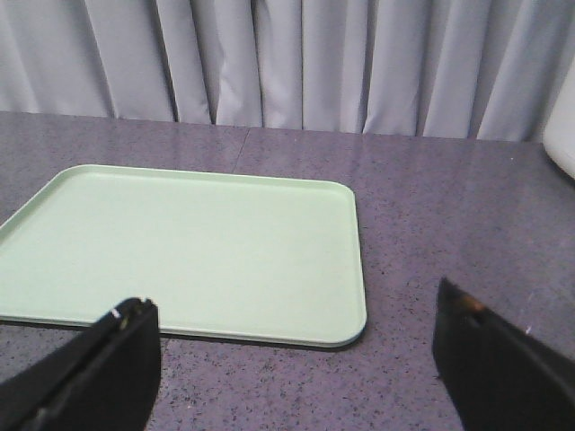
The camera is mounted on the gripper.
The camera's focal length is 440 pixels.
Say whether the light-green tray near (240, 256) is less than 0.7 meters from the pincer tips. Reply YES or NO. YES
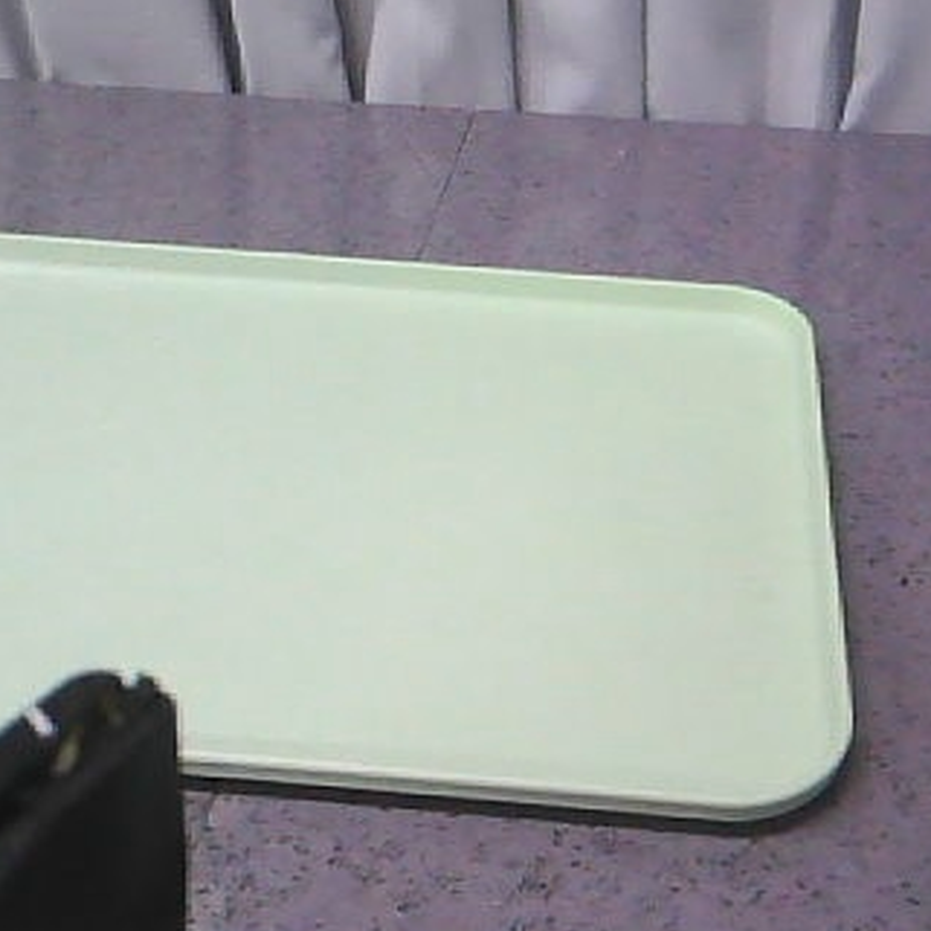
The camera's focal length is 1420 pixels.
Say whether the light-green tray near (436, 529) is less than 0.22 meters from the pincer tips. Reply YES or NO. NO
